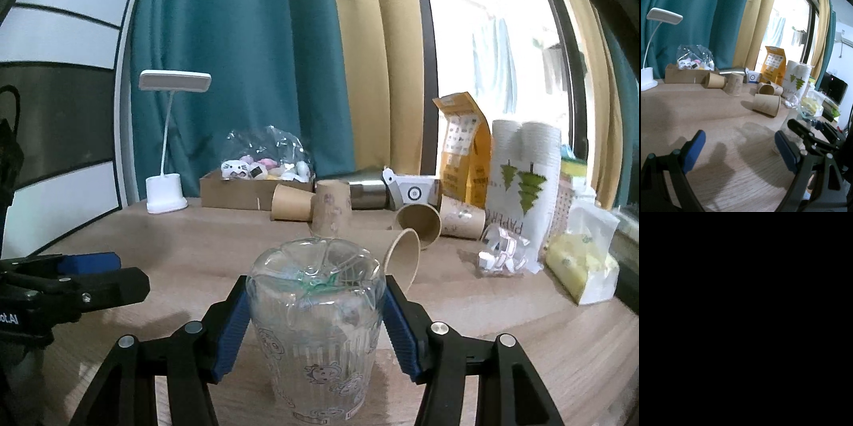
I'm trying to figure out if the orange bag at column 774, row 65 or the bare table at column 658, row 114 is closer to the camera. Which? bare table
How far is the spot at column 688, row 31 from where the picture was taken, in mm? Digits only. 324
From where this photo was taken, how far away is the spot at column 707, row 79, in mm? Digits only. 398
Need the closer of the spot at column 712, row 50 and the spot at column 704, row 175 to the camera. spot at column 704, row 175
At what distance from the camera does the spot at column 774, row 52 appear, in mm? Digits only. 512
what is distance of the spot at column 669, row 84 to the camera
I need it in mm. Digits only. 337
How far into the scene is the spot at column 678, row 44, counting from the camera, in mm? Digits only. 339
